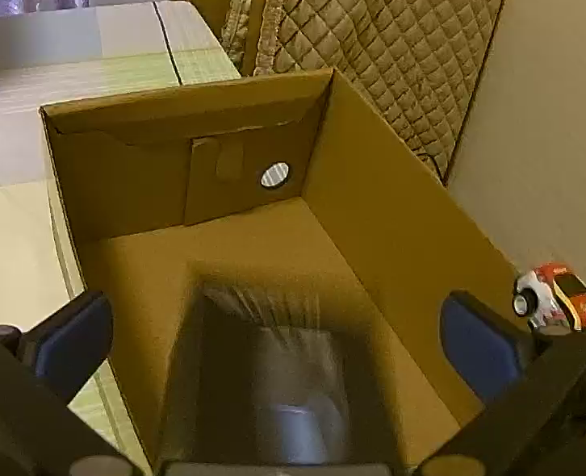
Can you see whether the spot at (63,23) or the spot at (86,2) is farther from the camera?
spot at (86,2)

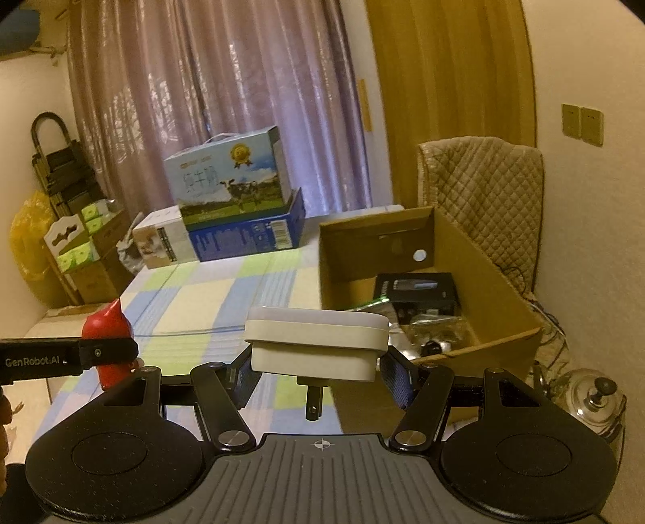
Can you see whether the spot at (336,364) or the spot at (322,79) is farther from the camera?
spot at (322,79)

